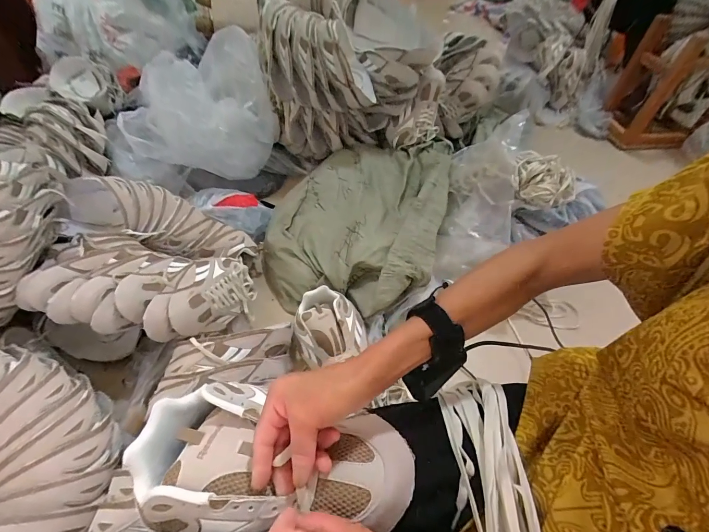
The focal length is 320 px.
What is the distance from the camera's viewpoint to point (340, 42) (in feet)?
2.883

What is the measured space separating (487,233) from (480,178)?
0.589 ft

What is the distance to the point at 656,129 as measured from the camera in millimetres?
1251

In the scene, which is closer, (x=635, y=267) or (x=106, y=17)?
(x=635, y=267)

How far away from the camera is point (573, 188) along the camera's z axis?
816 mm

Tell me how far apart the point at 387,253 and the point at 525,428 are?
1.772ft

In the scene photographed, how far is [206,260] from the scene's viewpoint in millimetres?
755

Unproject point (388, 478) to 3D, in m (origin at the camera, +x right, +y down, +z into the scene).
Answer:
(0.028, 0.177, 0.268)

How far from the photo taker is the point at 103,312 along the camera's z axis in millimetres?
603

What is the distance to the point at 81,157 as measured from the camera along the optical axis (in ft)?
3.011

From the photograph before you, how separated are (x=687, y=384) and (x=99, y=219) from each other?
1.030 metres

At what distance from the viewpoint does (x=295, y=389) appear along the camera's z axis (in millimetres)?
252

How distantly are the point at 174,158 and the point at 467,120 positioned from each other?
100.8 centimetres

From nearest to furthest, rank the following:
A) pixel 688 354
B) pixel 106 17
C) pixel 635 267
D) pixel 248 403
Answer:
pixel 688 354 < pixel 635 267 < pixel 248 403 < pixel 106 17

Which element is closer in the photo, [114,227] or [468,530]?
[468,530]

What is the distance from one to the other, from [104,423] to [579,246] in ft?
2.318

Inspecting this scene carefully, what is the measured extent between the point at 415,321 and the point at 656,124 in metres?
1.579

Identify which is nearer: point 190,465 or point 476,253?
point 190,465

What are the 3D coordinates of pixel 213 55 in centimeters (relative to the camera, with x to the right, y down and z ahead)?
(-46.2, -69.0, 105.2)

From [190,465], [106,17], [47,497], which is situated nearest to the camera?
[190,465]

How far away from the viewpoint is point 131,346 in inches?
29.59

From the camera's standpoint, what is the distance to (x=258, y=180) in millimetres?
1087

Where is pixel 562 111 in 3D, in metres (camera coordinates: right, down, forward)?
(0.941, -0.698, 1.452)
